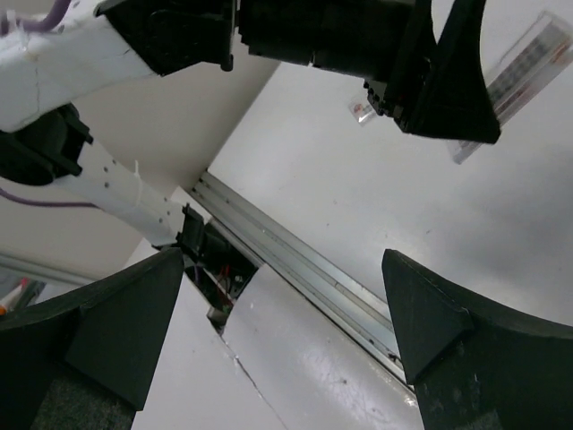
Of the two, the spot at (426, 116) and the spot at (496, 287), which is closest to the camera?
The spot at (426, 116)
